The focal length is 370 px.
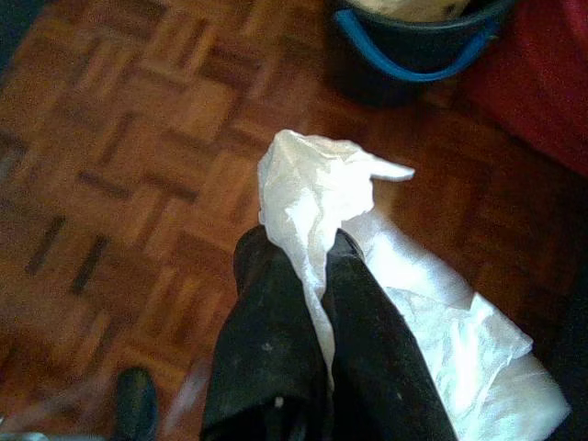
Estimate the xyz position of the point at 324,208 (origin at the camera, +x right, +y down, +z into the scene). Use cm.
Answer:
(0.6, -0.2, 6.9)

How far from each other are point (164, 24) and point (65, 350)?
27.94 inches

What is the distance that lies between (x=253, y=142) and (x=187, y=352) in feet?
1.384

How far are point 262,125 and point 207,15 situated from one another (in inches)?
11.97

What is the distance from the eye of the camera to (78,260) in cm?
70.3

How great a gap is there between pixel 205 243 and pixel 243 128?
0.251m

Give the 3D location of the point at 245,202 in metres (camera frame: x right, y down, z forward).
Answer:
(-0.096, -0.029, 0.729)

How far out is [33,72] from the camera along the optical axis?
832mm

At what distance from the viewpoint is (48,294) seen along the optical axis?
69.1 cm

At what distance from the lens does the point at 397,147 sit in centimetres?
80.6

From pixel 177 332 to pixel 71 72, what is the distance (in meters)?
0.625

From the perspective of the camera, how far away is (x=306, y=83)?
815 mm

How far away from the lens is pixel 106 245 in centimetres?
71.0

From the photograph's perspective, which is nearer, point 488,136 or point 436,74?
point 436,74

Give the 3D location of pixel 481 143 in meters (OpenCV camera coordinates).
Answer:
(0.410, -0.162, 0.812)

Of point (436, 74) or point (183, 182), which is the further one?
point (183, 182)

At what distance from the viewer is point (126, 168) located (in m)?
0.753

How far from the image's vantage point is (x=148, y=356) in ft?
2.187

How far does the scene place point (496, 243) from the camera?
0.778m

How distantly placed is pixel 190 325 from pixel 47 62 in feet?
2.229

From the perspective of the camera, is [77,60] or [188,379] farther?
[77,60]
